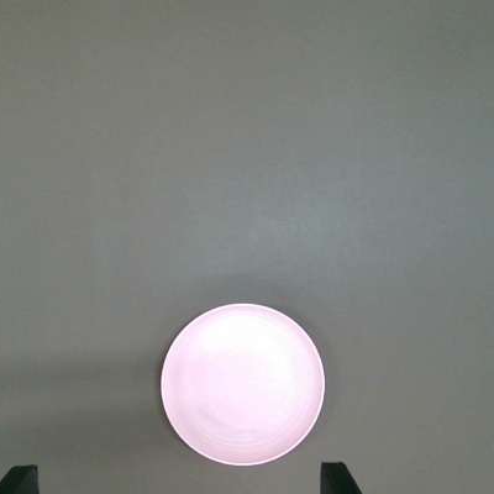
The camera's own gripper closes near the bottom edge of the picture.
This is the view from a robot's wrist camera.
Only counting the approach direction, the pink plate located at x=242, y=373 is forward of the fingertip plane by 42.4 cm.
Laterally, the pink plate lies away from the gripper tips by 5.3 cm right.
